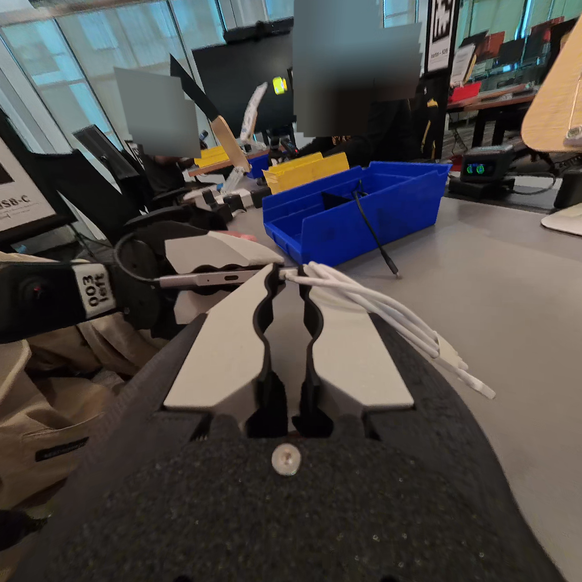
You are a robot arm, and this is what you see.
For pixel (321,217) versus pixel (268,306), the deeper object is pixel (321,217).
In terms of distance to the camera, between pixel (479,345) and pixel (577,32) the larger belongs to pixel (577,32).
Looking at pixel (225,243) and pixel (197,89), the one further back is pixel (197,89).
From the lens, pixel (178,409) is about 6 cm away.
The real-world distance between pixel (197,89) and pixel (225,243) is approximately 111 cm.
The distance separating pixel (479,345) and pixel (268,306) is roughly 24 cm.
